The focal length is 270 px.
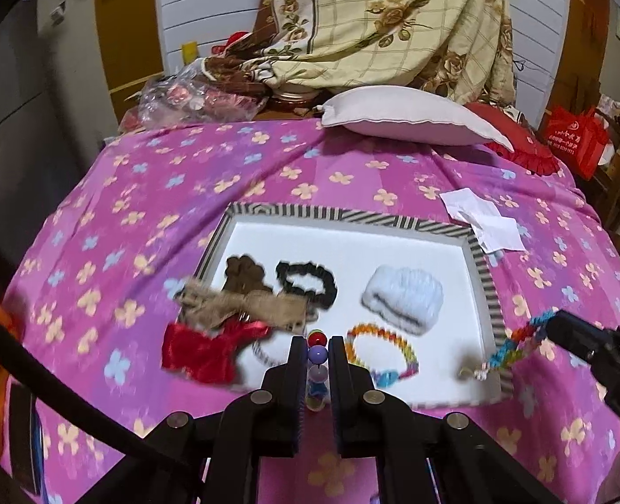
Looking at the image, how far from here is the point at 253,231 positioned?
1.173ft

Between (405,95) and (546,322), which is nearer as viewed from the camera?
(546,322)

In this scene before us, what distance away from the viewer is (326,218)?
13.63 inches

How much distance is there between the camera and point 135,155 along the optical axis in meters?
0.521

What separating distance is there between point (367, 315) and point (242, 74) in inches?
31.59

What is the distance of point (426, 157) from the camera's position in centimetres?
51.8

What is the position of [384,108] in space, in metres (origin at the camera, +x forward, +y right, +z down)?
(0.443, 0.136, -0.271)

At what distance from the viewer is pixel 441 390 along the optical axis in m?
0.216

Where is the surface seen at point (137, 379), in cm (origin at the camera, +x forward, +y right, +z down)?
(22.1, -18.4, 12.9)

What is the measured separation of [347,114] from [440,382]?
1.419 ft

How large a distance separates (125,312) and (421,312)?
0.335m

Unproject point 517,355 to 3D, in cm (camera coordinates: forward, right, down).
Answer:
(14.5, 15.3, 7.3)

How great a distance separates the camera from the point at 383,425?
2.41 inches

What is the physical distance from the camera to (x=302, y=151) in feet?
1.619

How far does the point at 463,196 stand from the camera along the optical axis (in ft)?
1.319

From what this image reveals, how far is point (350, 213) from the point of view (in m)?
0.335

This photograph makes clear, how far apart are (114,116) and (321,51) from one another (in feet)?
3.537

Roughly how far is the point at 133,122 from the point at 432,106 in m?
0.891

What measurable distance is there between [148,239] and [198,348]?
0.232 m

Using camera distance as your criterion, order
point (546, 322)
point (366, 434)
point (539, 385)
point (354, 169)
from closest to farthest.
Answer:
point (366, 434) < point (546, 322) < point (539, 385) < point (354, 169)

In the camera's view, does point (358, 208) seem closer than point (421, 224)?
No

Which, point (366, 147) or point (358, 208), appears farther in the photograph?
point (366, 147)

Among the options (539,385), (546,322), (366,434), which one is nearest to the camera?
(366,434)
